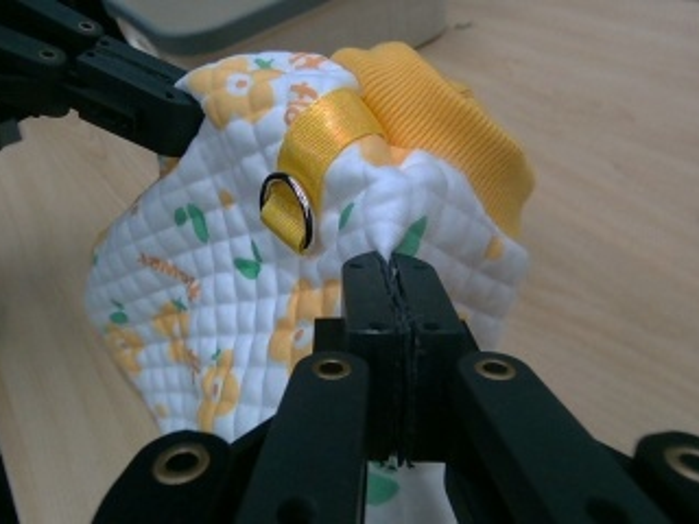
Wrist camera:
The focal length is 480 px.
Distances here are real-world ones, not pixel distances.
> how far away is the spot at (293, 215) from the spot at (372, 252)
The distance is about 1 inch.
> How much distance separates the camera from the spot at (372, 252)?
Around 4 inches.
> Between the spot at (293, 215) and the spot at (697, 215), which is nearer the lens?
Pretty sure it's the spot at (293, 215).
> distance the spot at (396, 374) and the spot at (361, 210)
The distance is about 2 inches.
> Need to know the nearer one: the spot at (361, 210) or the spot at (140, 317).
That's the spot at (361, 210).
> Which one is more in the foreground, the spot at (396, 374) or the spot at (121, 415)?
The closer one is the spot at (396, 374).
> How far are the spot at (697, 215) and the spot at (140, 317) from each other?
Looks like 11 inches.
